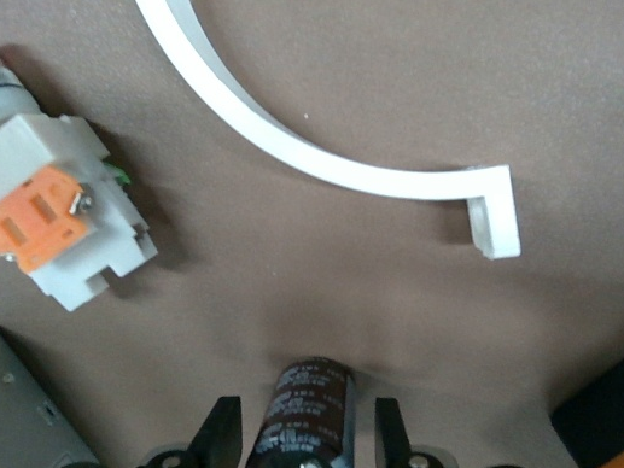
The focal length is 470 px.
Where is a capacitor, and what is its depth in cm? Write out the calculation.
Position in the image: (301, 460)
Endpoints: (256, 440), (353, 440)
Span in pixels = 353 − 256 = 97 px
Real span ≈ 2.7 cm
Distance from the camera = focal length × real span / span in pixels = 470 × 2.7 / 97 = 13.1 cm
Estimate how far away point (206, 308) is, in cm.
15.9
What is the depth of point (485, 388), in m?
0.161
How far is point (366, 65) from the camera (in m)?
0.136
